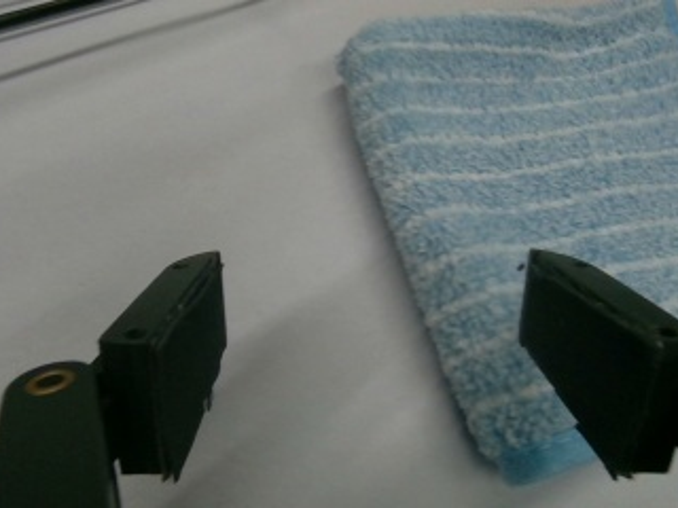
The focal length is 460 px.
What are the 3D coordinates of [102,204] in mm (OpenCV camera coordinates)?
(-75, -16, 143)

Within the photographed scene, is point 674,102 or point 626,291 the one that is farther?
point 674,102

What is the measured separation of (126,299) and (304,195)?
66 millimetres

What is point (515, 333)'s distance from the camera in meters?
0.119

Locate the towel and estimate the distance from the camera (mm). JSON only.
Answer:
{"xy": [562, 200], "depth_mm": 151}

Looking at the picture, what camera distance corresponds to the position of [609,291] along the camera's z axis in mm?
80

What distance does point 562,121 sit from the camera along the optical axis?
169mm

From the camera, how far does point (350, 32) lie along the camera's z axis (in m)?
0.209

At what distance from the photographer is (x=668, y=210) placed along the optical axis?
0.156 meters

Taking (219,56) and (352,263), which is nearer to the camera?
(352,263)

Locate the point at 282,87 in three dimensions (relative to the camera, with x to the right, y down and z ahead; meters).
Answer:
(-0.023, -0.066, 0.183)

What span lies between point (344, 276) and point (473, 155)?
0.059 meters

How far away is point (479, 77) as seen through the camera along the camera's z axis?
6.73 inches

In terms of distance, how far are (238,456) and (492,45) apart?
16.7 centimetres

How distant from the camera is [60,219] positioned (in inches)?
5.43

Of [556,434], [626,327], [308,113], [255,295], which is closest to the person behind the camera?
[626,327]

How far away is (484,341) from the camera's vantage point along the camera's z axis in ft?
0.408

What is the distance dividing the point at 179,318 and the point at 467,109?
13.0 centimetres
